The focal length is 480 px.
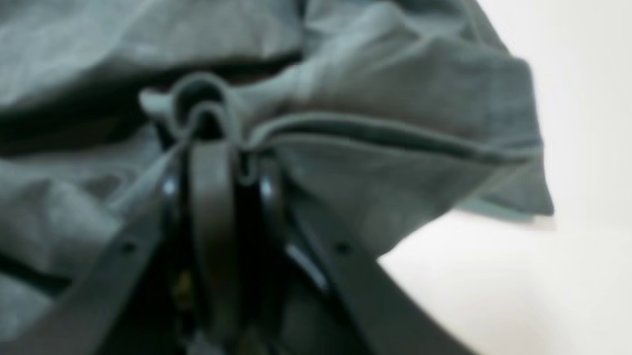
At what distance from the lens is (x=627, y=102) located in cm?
28.2

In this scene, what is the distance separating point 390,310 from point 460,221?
18.2 centimetres

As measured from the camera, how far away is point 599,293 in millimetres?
242

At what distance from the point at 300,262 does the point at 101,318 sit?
37mm

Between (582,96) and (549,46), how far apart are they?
0.032 metres

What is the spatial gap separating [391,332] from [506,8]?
0.267 m

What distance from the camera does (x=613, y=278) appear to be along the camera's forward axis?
0.809 feet

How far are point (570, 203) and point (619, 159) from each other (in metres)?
0.039

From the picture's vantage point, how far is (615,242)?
0.830ft

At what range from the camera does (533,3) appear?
0.293m

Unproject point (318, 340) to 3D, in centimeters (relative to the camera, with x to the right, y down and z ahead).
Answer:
(0.0, 2.8, 8.1)

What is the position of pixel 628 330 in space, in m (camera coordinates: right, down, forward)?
(0.142, 0.071, 0.239)

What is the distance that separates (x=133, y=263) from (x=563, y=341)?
8.63 inches

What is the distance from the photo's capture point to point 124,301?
0.065 m

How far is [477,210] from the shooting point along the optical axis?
0.244 meters

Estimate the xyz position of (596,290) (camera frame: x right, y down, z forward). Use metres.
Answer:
(0.129, 0.054, 0.243)

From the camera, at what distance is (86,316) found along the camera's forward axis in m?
0.061

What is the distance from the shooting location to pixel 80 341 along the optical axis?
5.6 cm
